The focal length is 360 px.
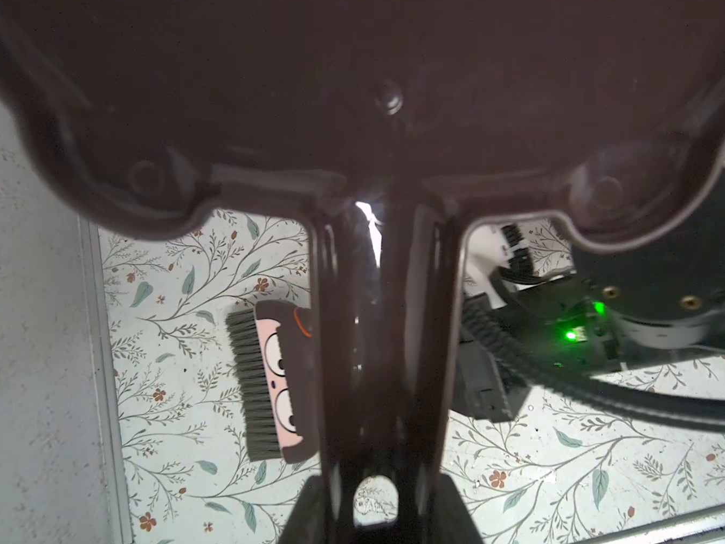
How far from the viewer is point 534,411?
1.145 feet

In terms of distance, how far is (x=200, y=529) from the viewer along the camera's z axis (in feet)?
1.24

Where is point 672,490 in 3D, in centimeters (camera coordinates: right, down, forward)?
(29.0, 19.1, 31.6)

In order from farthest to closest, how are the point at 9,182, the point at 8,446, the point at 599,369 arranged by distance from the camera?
the point at 9,182
the point at 8,446
the point at 599,369

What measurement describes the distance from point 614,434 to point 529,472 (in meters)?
0.09

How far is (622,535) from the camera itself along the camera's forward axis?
1.036ft

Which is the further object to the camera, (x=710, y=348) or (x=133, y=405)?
(x=133, y=405)

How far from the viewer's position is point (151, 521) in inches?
15.32

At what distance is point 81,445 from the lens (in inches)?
17.45

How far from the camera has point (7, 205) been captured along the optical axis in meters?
0.45

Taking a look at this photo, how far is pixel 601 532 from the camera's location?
1.045 feet

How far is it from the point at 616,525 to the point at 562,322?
10.39 inches

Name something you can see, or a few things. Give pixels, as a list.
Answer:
- dustpan (395, 79)

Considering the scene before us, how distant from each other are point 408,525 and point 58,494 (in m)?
0.51

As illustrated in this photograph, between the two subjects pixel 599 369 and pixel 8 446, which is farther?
pixel 8 446

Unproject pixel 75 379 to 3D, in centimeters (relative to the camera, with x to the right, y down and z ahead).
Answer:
(-35.7, 12.7, 46.4)

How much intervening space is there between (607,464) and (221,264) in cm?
45.3

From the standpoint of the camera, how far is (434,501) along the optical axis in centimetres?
7.5
